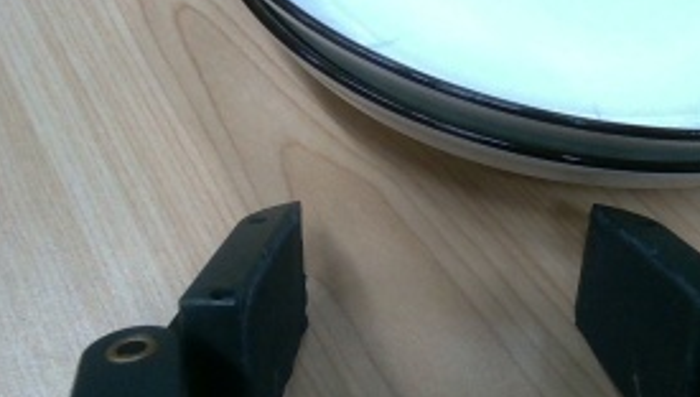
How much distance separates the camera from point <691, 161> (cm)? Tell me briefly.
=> In camera coordinates, point <691, 161> has a depth of 8.2 cm.
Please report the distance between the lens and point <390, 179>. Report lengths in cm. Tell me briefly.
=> Along the camera's viewing axis, point <390, 179> is 12.3 cm out.
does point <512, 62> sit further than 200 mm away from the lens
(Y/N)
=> N
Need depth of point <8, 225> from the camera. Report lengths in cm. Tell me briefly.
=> From the lens, point <8, 225> is about 12.3 cm away.
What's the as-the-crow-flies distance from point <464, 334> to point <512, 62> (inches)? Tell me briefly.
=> Point <464, 334> and point <512, 62> are 2.5 in apart.
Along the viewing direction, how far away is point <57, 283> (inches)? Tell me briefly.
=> The range from the camera to point <57, 283> is 4.5 in.
